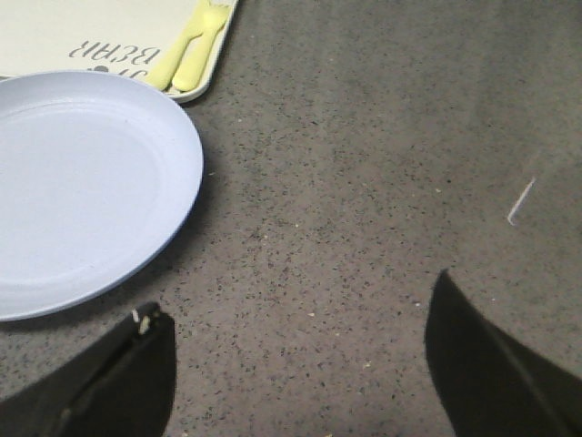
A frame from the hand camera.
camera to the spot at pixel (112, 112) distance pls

Somewhere near 38.4 cm.

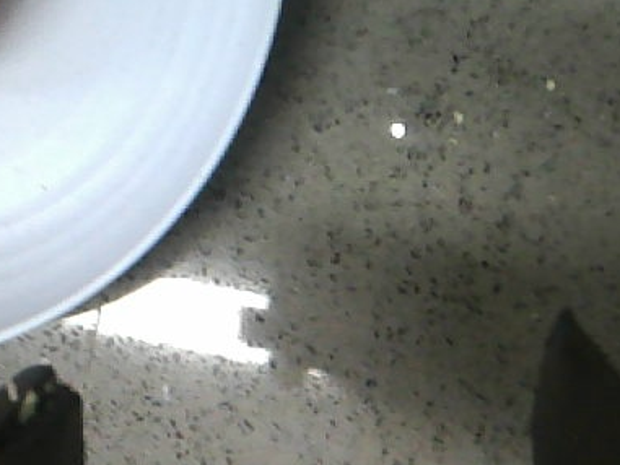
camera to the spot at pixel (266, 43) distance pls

Somewhere near 19.5 cm.

